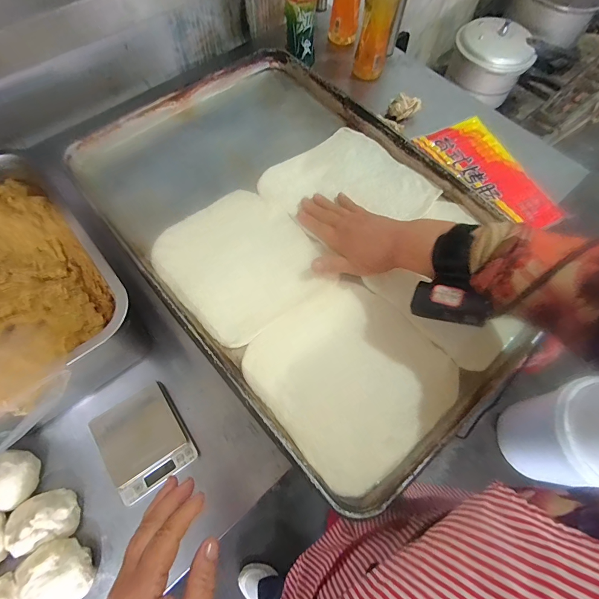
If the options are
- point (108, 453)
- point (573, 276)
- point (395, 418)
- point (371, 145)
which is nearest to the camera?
point (573, 276)

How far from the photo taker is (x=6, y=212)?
465mm

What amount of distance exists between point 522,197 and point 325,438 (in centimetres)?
59.2

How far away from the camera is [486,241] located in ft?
1.063

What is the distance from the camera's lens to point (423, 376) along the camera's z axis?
1.279 feet

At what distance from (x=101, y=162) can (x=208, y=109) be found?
18.4 cm

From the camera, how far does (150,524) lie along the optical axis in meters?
0.282

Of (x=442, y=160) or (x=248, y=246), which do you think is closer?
(x=248, y=246)

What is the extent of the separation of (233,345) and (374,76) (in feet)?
2.456

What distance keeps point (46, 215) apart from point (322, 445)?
479mm

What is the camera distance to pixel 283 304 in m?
0.426

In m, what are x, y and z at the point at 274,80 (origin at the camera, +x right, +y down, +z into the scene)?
(-0.043, -0.373, 0.588)

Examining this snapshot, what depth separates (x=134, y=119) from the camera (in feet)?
1.700

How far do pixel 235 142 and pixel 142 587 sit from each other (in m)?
0.510

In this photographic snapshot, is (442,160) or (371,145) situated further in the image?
(442,160)

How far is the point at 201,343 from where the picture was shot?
377 mm

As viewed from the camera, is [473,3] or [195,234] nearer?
[195,234]

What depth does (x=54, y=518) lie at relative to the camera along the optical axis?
0.414 m

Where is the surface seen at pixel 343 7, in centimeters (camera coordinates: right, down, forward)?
(10.2, -66.9, 79.2)

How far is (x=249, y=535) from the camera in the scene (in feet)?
3.458

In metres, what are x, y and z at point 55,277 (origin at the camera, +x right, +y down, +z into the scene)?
(-0.324, -0.029, 0.458)

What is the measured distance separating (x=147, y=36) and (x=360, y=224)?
69.0cm

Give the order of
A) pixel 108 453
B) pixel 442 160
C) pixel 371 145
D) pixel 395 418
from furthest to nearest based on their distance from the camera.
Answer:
pixel 442 160 > pixel 371 145 > pixel 108 453 > pixel 395 418
